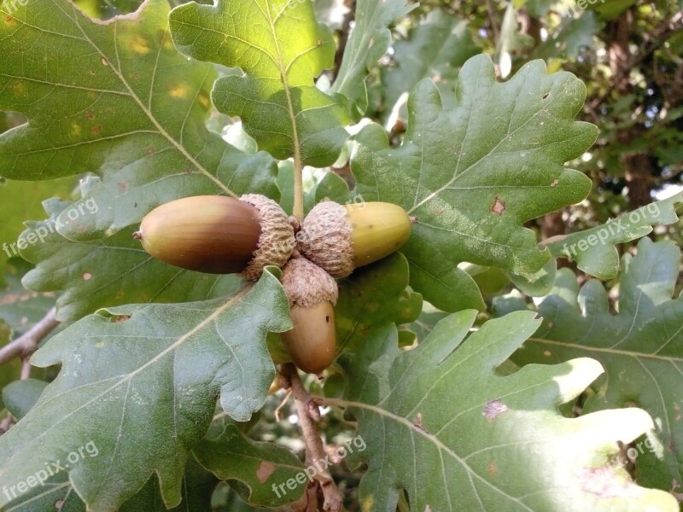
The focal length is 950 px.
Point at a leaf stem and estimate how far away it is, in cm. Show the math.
Position in the image: (298, 187)
Edge pixels: (297, 148), (299, 221)
Apparent size = sqrt((299 - 297)**2 + (221 - 148)**2) = 73 px
True size ~ 1.6 cm
Distance = focal length * true size / apparent size = 950 * 1.6 / 73 = 20.8 cm
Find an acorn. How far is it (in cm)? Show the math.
Position in the image: (218, 235)
Edge pixels: (137, 231), (294, 238)
Apparent size = sqrt((294 - 137)**2 + (238 - 231)**2) = 157 px
True size ~ 3.0 cm
Distance = focal length * true size / apparent size = 950 * 3.0 / 157 = 18.2 cm
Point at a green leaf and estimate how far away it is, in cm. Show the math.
Position in the image: (477, 173)
Edge pixels: (411, 283), (557, 73)
Apparent size = sqrt((557 - 411)**2 + (283 - 73)**2) = 256 px
True size ~ 5.2 cm
Distance = focal length * true size / apparent size = 950 * 5.2 / 256 = 19.3 cm
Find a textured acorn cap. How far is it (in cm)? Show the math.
Position in the image: (270, 236)
Edge pixels: (259, 276), (271, 199)
Apparent size = sqrt((271 - 259)**2 + (276 - 199)**2) = 78 px
True size ~ 1.6 cm
Distance = focal length * true size / apparent size = 950 * 1.6 / 78 = 19.5 cm
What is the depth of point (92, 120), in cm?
19.0
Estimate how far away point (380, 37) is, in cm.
20.2
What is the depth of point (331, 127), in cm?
20.3
